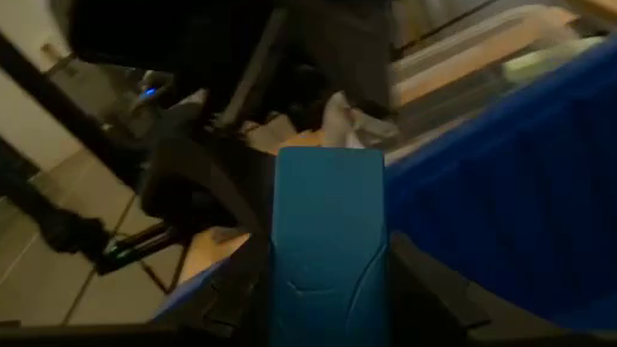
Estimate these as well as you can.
In this picture, how far from the camera is the blue block @ 329,264? No need to be exact. Don't use digits.
nine centimetres

What's the as-the-crow-flies distance from the blue block @ 329,264 to the surface at 586,25? No need to be exact. Don't use digits.
sixty-six centimetres

please estimate depth for the surface at 366,301
No need to be exact. Don't use digits.
nine centimetres

Depth comparison between the surface at 586,25 and the surface at 363,229: which is farther?
the surface at 586,25

Does the gap between the lens and the surface at 438,227 exceed 40 centimetres? Write 1 for yes and 0 for no.
0

I want to know how far the surface at 506,216 is from the camera. No need to be exact. Don't use digits.
twenty-seven centimetres

